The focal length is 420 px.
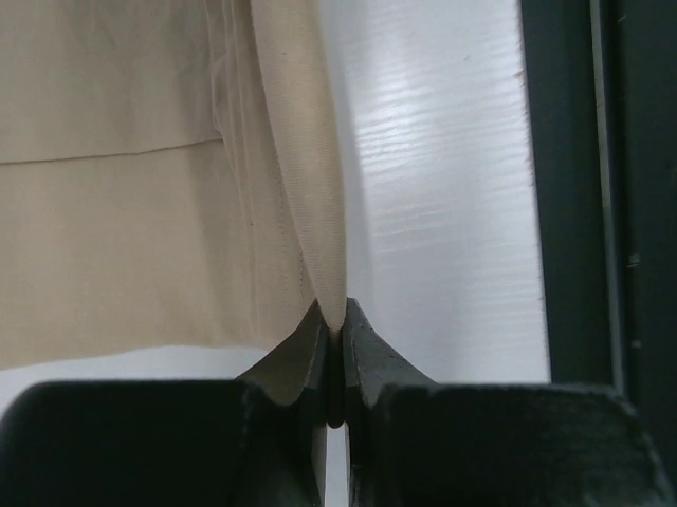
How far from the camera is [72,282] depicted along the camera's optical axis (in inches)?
8.54

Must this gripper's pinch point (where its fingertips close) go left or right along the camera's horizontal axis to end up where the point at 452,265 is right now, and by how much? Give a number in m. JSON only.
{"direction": "right", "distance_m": 0.054}

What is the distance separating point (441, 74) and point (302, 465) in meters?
0.178

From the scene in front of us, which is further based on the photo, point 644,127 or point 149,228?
point 149,228

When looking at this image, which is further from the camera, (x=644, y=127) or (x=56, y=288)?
(x=56, y=288)

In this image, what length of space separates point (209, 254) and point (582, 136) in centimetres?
18.3

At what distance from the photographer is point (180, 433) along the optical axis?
3.1cm

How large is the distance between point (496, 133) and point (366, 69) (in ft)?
0.217

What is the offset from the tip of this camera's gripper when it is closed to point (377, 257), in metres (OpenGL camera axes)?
(0.018, 0.018, -0.051)

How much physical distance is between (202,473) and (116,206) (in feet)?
0.692

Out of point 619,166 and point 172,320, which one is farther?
point 172,320

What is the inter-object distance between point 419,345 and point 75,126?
20.2 cm

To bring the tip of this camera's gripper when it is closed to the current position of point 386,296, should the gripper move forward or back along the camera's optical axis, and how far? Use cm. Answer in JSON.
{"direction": "forward", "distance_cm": 5.3}

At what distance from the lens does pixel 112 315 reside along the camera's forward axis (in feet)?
0.716

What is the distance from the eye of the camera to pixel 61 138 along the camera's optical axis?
0.204 m

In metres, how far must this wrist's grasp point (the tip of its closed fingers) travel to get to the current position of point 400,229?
0.064

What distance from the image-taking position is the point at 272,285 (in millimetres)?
202

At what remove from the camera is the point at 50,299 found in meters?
0.220

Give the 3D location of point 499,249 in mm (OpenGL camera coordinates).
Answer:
(74, 4, -194)

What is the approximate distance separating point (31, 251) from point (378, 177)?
18.7 centimetres

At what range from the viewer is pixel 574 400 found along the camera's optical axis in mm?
32

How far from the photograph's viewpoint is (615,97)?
7.03 inches

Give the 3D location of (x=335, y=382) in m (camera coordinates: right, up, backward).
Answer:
(-0.002, -0.032, -0.108)

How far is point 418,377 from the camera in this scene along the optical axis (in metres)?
0.080

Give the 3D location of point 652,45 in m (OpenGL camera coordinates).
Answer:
(0.130, 0.090, -0.172)
